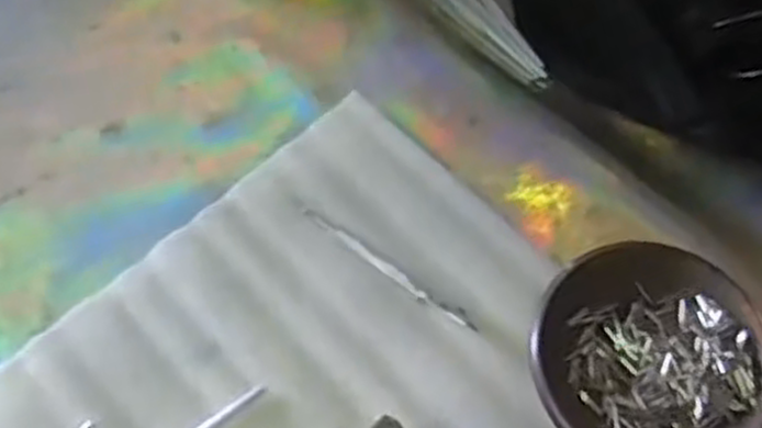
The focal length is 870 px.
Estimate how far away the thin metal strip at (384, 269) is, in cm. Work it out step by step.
Endpoints: (303, 210), (477, 331)
Actual size ≈ 10.6 cm
Size in pixels = √((477 − 303)² + (331 − 210)²) = 212 px
Depth = focal length × actual size / size in pixels = 870 × 10.6 / 212 = 43.5 cm
